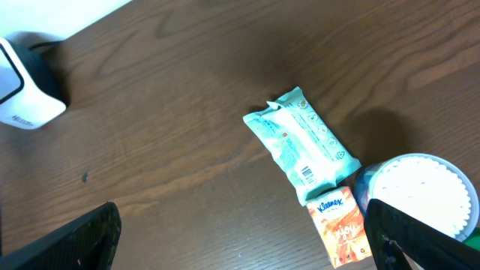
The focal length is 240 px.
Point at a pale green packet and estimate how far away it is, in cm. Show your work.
Position in the image: (317, 163)
Edges: (274, 101), (333, 187)
Apparent span = √((333 − 274)² + (187 − 101)²) = 104 px
Real span ≈ 12.7 cm
Depth = focal length × real span ÷ apparent span = 240 × 12.7 ÷ 104 = 29.3 cm
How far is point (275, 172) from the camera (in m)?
0.321
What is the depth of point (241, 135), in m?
0.341
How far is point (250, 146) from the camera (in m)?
0.335
